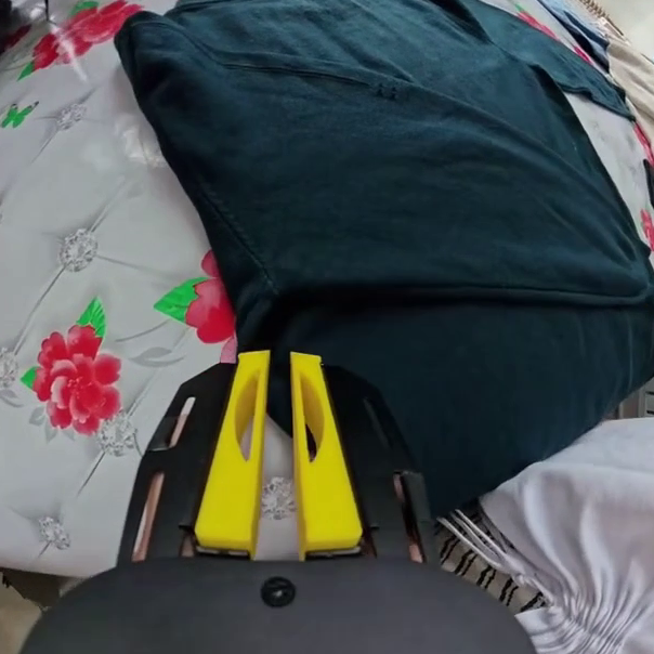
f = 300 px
Along the camera's viewing axis, the point at (489, 379) is 25.7 cm out.
Straight-line distance, the point at (297, 166) to the point at (463, 256): 16.0 cm.
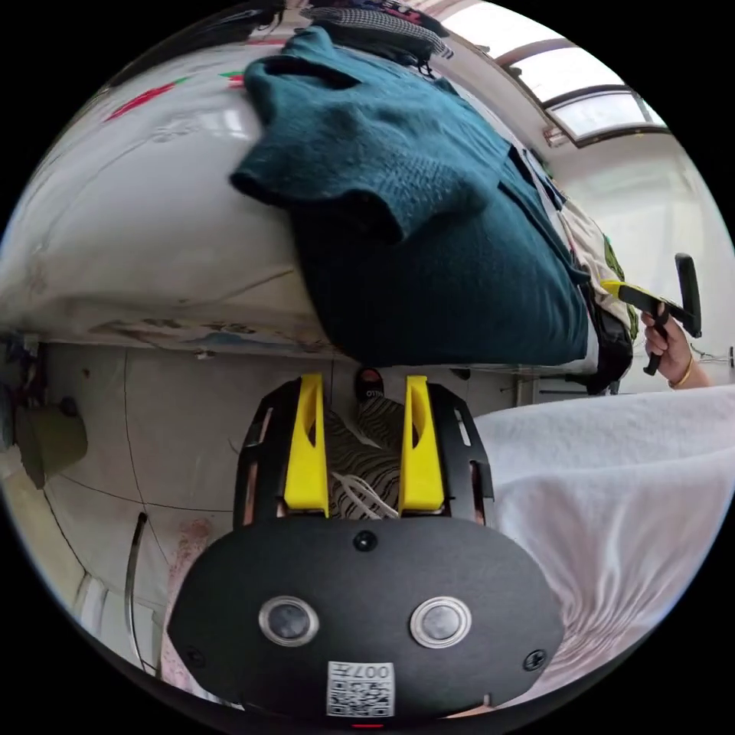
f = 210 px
Along the camera's viewing axis, the point at (553, 305) is 19.5 cm out.
Straight-line distance, the point at (360, 524) to the point at (429, 552): 2.0 cm.
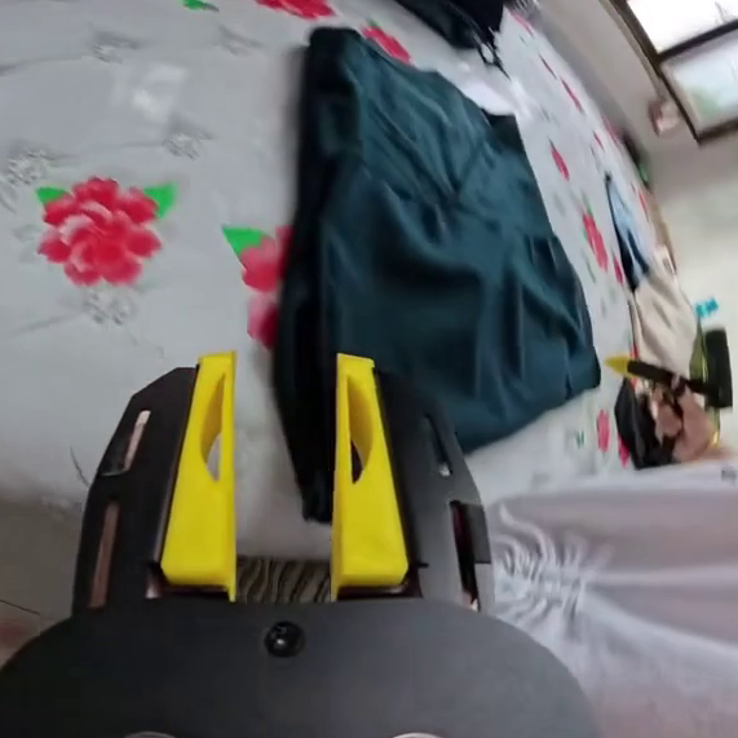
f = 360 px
Along the camera's viewing axis, the point at (432, 335) is 37.6 cm out.
Straight-line distance, the point at (282, 491) to the point at (432, 335): 21.4 cm.
